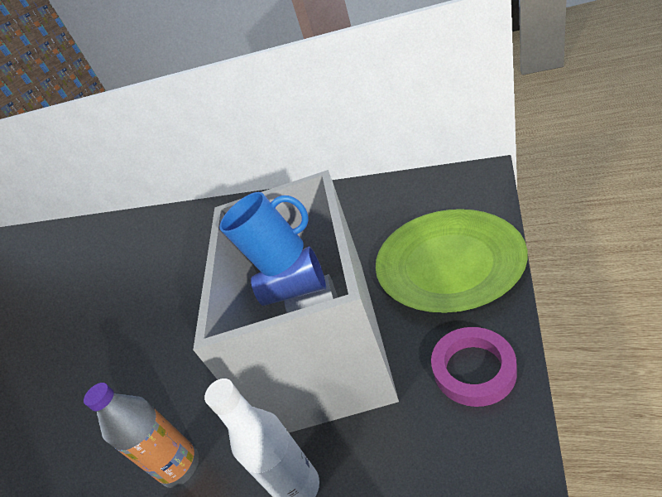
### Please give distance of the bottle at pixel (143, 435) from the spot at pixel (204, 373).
8.4 in.

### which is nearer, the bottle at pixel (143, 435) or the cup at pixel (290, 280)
The bottle.

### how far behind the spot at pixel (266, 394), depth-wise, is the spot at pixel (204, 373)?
7.6 in.

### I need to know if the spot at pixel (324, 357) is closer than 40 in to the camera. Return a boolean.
True

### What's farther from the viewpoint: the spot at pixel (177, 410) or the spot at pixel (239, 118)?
The spot at pixel (239, 118).

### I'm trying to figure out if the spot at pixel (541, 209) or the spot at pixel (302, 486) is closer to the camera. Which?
The spot at pixel (302, 486).

